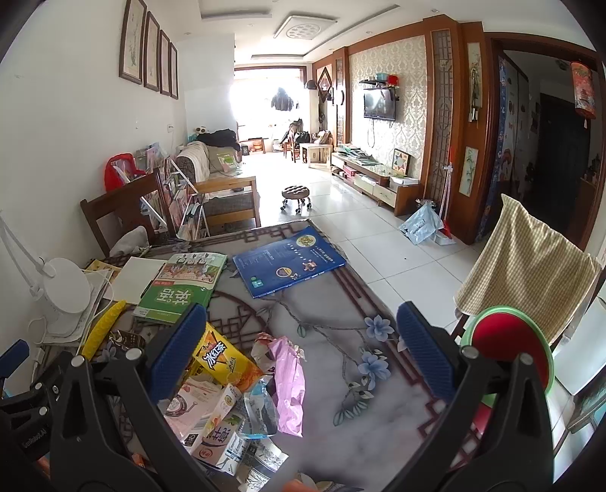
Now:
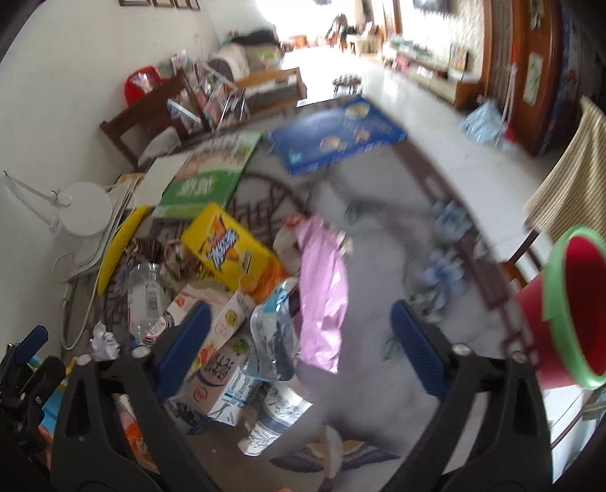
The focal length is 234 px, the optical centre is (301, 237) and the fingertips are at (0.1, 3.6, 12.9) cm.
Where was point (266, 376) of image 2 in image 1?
[258, 433]
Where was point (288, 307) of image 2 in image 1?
[267, 392]
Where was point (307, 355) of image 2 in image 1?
[281, 424]
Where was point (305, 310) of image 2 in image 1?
[279, 394]
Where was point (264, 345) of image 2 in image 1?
[257, 414]
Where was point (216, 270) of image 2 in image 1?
[209, 368]
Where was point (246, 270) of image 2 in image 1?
[232, 370]
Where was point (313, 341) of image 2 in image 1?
[285, 413]
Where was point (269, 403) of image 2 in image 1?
[259, 455]
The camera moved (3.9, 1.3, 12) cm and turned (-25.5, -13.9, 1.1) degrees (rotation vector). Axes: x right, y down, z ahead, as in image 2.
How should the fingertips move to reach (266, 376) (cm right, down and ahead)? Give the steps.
Same point in image 1: (258, 433)
Lens distortion: too large to triangulate
Depth by eye ~ 15.2 cm
Right of the camera ~ -2.6 cm
Down from the camera ~ 10.5 cm
From the fingertips = (right, down, depth) - fingertips = (-2.6, 10.5, 15.2) - (0.1, 3.6, 12.9) = (-2.7, 6.9, 2.3) cm
Between the fingers? no
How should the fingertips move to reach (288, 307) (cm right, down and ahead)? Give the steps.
Same point in image 1: (267, 392)
Lens distortion: too large to triangulate
Depth by eye ~ 17.9 cm
Right of the camera ~ -1.1 cm
Down from the camera ~ 5.6 cm
From the fingertips = (right, down, depth) - fingertips = (-1.1, 5.6, 17.9) - (0.1, 3.6, 12.9) = (-1.2, 2.0, 5.0) cm
Between the fingers? no
